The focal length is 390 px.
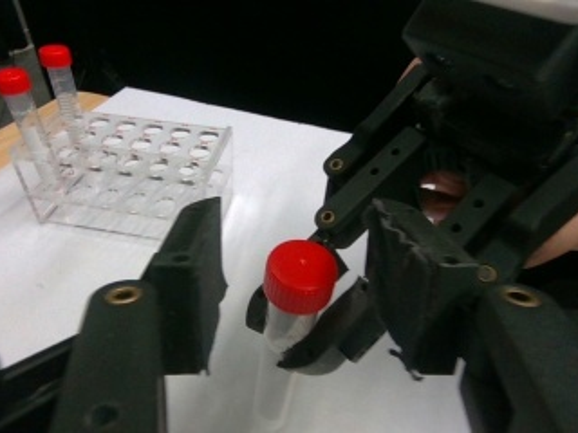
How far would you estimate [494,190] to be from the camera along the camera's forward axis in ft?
0.41

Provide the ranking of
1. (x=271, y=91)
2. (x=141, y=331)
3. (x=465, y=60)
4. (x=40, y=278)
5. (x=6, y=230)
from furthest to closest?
(x=271, y=91), (x=6, y=230), (x=40, y=278), (x=465, y=60), (x=141, y=331)

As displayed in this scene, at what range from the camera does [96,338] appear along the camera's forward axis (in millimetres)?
58

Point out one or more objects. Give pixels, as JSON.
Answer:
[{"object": "clear rack", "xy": [134, 175]}]

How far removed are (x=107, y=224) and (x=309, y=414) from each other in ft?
0.72

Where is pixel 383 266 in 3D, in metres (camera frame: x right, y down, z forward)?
(0.021, 0.011, 0.091)

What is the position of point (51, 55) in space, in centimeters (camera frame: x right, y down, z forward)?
(-17.9, -12.2, 28.2)

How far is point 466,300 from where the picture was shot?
74 millimetres

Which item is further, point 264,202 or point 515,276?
point 264,202

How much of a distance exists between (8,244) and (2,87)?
12.8 cm

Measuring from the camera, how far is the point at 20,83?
250 mm

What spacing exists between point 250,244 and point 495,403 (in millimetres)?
270

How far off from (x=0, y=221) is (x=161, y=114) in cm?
22.7

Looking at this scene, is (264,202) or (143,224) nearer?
(143,224)

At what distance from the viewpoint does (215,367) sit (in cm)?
24.4

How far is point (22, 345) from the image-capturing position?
0.24 meters

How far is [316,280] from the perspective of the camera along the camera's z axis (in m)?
0.11

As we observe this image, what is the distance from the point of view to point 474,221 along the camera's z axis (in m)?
0.12
